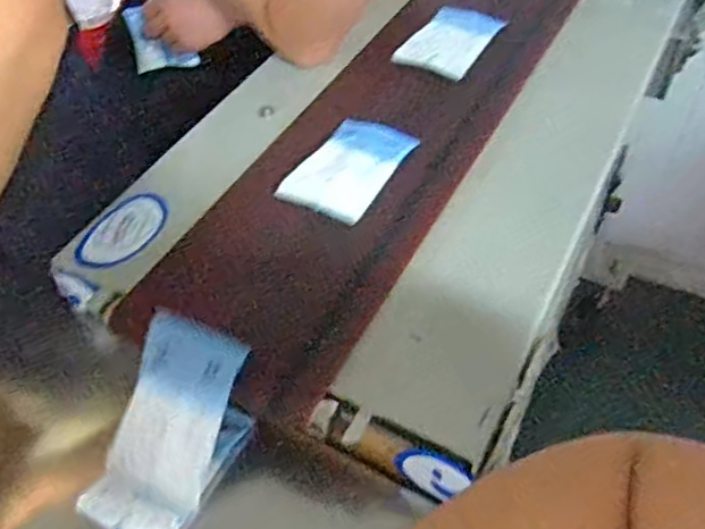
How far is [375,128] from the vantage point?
2.295 ft

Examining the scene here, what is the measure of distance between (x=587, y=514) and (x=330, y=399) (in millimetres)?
216

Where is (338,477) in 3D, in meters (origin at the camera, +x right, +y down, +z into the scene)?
(-0.012, 0.187, 0.598)

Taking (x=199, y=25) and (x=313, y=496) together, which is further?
(x=199, y=25)

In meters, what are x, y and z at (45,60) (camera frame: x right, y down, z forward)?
(-0.225, -0.150, 0.490)

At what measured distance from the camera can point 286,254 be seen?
611 mm

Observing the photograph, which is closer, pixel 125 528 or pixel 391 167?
pixel 125 528

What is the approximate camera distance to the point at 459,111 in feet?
2.42

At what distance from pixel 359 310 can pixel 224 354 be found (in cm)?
13.5

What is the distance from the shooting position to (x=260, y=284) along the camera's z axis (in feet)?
2.01

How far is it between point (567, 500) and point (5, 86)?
17.43 inches

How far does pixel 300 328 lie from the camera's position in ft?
2.00

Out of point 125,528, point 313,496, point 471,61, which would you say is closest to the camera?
point 125,528

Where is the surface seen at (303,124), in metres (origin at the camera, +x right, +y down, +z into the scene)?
(-0.054, -0.154, 0.735)

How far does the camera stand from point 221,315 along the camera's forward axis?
607mm

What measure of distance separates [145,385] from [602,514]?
346mm

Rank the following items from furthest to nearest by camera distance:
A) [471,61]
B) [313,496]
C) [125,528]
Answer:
1. [471,61]
2. [313,496]
3. [125,528]

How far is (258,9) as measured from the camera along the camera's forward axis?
0.74m

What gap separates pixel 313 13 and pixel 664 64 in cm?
60.4

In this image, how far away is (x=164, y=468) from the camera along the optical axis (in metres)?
0.52

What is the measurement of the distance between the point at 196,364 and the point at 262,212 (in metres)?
0.17

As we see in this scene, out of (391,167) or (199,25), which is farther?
(199,25)

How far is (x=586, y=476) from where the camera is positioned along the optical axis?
0.36 metres
